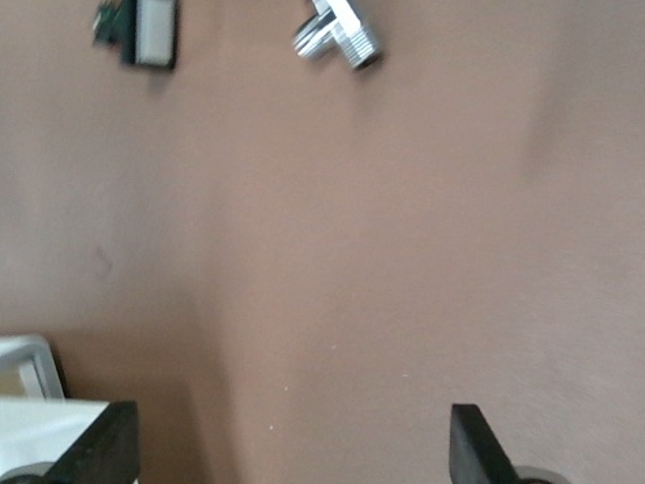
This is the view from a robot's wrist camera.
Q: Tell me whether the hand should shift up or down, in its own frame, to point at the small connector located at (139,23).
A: Go up.
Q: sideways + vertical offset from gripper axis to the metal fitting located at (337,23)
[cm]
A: You'd move 1.5cm right and 15.9cm up.
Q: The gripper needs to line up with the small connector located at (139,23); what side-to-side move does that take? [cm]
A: 10.3cm left or so.
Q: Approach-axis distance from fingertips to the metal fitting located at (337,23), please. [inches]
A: 4.6in more.
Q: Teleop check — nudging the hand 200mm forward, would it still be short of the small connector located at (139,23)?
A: no
